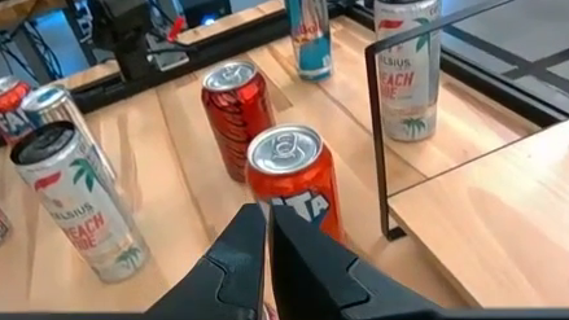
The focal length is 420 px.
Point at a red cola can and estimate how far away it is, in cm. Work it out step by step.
Pixel: (233, 84)
Opposite edges: (212, 130), (271, 109)
Span in the image = √((271 − 212)² + (130 − 109)²) = 63 px
Real span ≈ 6.2 cm
Distance from the camera = focal length × real span / span in the image = 420 × 6.2 / 63 = 41.3 cm
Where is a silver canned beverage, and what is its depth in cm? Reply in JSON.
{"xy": [56, 158], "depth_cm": 31.7}
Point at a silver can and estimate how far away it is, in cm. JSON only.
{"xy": [49, 106], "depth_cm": 44.7}
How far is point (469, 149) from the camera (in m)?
0.418
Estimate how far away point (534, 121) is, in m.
0.421
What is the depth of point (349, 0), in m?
0.717
